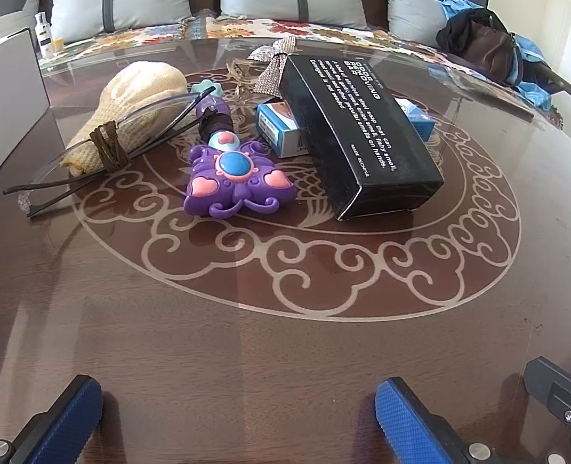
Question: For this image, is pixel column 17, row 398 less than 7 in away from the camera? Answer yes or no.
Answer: yes

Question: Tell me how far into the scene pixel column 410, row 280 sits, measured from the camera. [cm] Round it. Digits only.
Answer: 15

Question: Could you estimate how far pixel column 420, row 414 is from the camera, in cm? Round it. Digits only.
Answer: 8

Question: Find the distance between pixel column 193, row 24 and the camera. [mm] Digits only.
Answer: 880

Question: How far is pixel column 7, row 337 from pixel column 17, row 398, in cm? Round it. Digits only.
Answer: 3

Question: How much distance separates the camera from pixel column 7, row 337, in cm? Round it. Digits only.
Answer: 10

